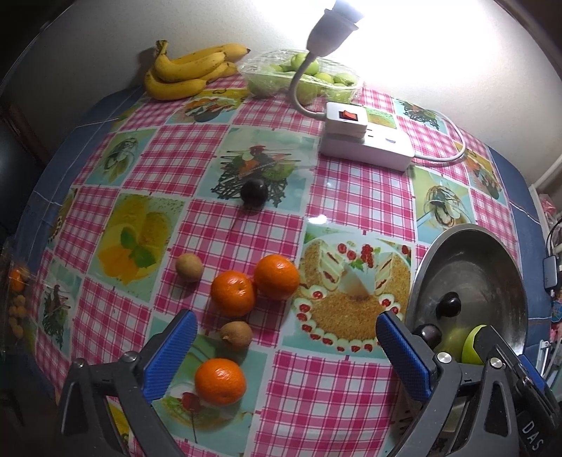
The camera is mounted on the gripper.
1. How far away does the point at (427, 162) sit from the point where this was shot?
9.4 inches
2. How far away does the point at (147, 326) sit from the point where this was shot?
6.4 inches
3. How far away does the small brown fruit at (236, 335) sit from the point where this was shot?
5.7 inches
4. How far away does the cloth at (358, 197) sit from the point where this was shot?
8.4 inches
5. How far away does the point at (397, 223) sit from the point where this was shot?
8.1 inches
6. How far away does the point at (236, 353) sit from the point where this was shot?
6.3 inches
